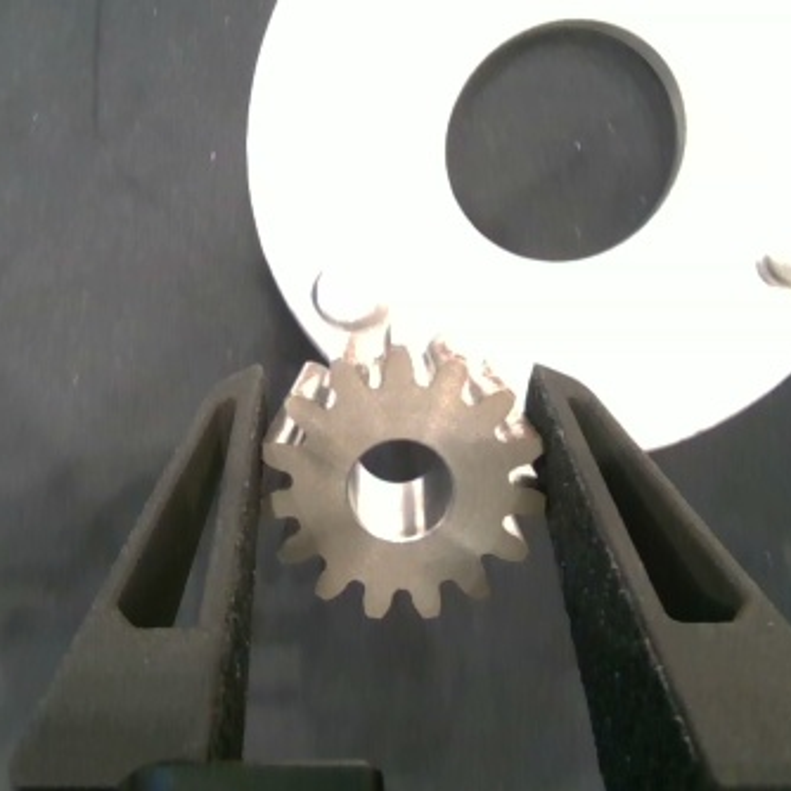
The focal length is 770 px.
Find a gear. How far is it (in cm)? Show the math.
Position in the image: (377, 489)
Opposite edges: (397, 348), (409, 597)
Size in the image = √((409 - 397)² + (597 - 348)²) = 249 px
Actual size ≈ 3.6 cm
Distance = focal length · actual size / size in the image = 770 · 3.6 / 249 = 11.1 cm
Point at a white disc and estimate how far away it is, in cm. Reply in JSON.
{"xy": [657, 318], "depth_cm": 16.4}
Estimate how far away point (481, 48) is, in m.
0.158
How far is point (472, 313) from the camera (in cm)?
16.8
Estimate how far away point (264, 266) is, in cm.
18.0
